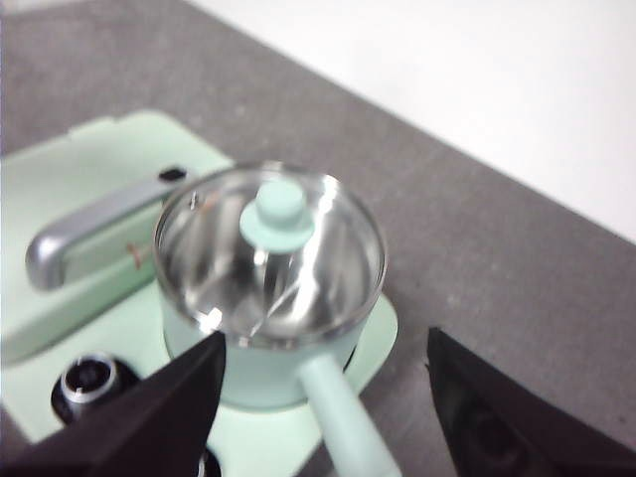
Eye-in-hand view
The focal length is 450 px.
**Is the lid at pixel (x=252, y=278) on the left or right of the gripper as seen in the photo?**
left

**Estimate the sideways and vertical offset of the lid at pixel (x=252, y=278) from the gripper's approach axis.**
57 mm to the left; 84 mm down

